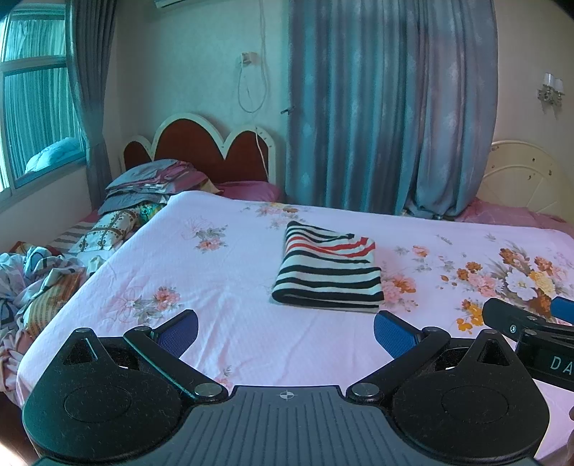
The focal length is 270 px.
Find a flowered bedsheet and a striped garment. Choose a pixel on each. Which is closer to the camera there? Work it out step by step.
Flowered bedsheet: at (210, 254), depth ≈ 67.2 cm
Striped garment: at (327, 269), depth ≈ 58.9 cm
Compare the depths: 58.9 < 67.2
Closer to the camera: striped garment
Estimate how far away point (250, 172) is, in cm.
194.8
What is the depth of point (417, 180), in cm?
167.4
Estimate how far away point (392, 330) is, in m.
0.120
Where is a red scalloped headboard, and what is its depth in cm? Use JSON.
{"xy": [194, 141], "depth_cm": 188.0}
